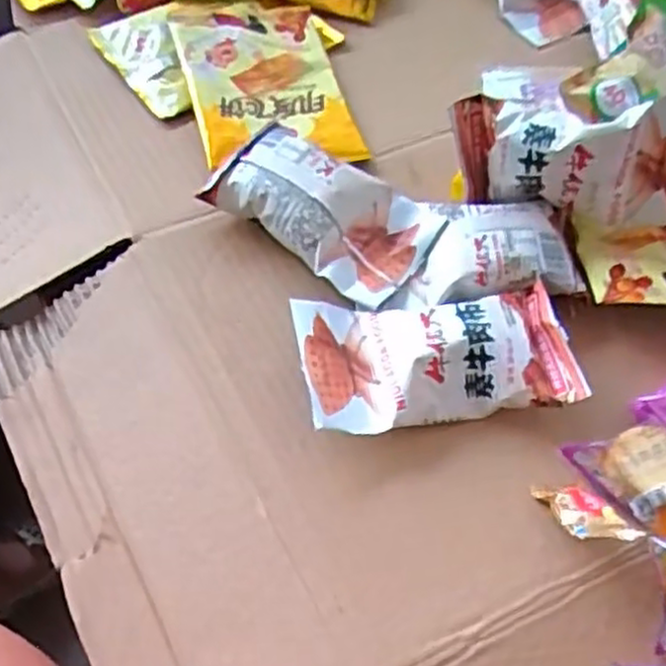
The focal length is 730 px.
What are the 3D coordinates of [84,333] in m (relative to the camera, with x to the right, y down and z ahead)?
(-0.147, 0.003, 0.418)

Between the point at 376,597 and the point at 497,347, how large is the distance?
14.1 centimetres

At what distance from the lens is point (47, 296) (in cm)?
43.2

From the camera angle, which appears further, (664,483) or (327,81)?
(327,81)

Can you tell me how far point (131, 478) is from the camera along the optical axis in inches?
14.54

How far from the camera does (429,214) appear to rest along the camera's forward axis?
0.45 m

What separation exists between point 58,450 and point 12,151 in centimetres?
22.9

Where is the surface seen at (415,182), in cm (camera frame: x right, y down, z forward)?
(5.1, -9.5, 51.1)

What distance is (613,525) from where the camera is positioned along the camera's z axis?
1.095 feet

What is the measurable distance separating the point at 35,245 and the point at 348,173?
195 mm

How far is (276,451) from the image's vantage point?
36.6 centimetres

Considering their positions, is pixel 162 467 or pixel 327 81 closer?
pixel 162 467

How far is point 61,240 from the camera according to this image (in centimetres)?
44.5

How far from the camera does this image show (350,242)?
0.43 m

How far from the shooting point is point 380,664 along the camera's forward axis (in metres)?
0.31

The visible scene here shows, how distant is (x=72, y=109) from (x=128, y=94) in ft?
0.13

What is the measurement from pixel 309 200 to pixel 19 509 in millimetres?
509

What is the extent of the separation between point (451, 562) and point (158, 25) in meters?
0.42

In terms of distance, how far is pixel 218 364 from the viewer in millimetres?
392

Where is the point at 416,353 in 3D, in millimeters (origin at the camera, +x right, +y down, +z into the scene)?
(41, 13, 380)
